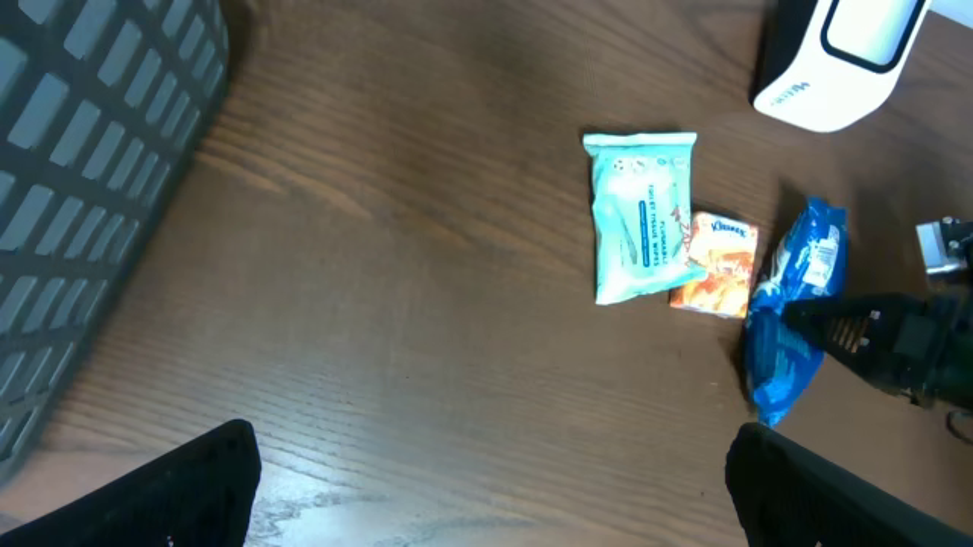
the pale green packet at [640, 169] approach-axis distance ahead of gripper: 295 mm
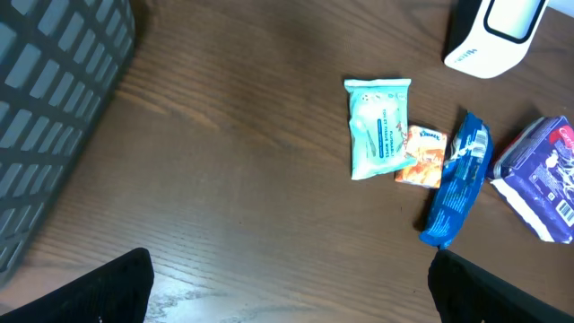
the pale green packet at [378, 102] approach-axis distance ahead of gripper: 293 mm
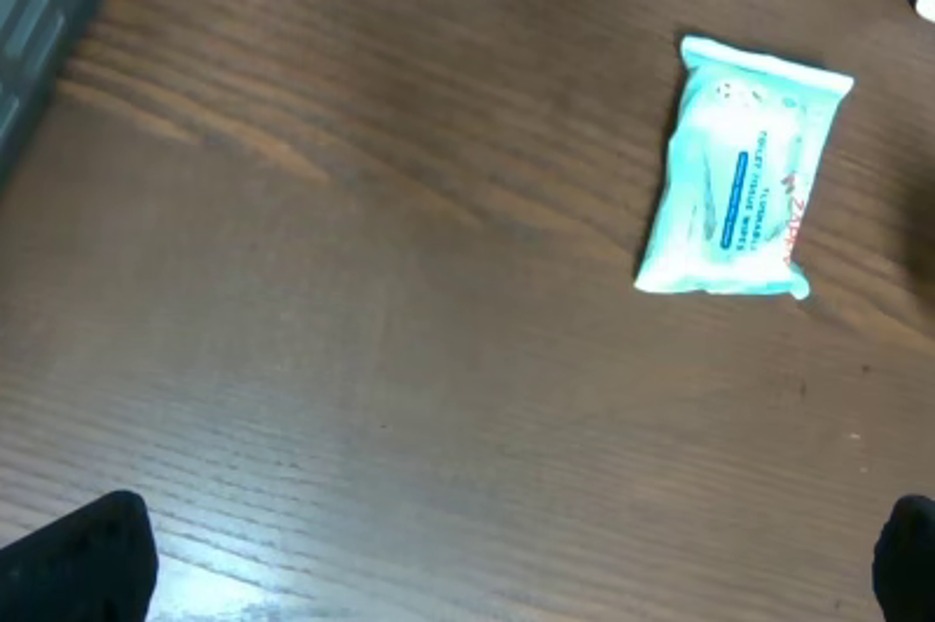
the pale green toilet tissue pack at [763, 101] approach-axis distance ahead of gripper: 294 mm
